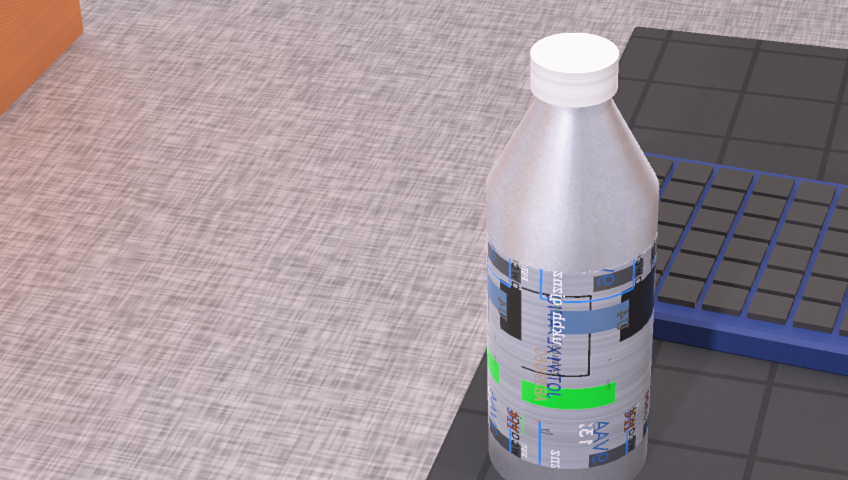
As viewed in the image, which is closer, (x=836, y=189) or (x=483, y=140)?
(x=836, y=189)

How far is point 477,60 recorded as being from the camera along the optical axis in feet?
9.004

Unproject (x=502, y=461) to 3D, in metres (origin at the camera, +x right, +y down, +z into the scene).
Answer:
(0.030, 0.084, 0.720)

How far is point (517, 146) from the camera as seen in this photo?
0.658m

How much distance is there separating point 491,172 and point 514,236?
2.8 centimetres

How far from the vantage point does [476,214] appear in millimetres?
2391

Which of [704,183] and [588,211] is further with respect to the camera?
[704,183]

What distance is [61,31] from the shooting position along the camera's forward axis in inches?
109.32

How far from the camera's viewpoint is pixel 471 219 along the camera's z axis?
2382 mm

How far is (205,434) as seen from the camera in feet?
6.668

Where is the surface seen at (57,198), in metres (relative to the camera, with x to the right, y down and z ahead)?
(-0.474, -0.054, 2.451)

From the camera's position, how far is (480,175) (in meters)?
2.472

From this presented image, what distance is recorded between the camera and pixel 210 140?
2.568 meters

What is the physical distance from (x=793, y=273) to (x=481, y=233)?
1551 millimetres

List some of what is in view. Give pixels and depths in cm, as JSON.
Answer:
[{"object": "bottle", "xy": [570, 276], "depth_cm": 65.7}]

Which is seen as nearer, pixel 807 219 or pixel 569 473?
pixel 569 473

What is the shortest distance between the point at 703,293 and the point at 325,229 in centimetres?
159.0

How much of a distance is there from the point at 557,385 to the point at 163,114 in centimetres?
200.5
